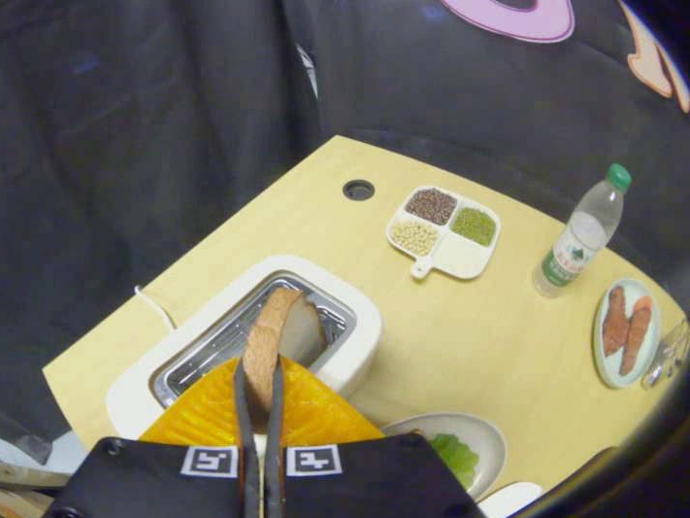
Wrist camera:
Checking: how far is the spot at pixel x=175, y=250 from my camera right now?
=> 70.6 centimetres
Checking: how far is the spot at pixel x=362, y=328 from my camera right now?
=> 21.0 centimetres
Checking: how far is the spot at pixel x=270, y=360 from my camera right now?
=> 12.7 centimetres
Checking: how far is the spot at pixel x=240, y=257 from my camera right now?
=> 45.9 centimetres
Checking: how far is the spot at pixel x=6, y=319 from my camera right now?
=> 40.4 centimetres
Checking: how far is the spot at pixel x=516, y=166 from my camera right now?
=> 54.8 centimetres
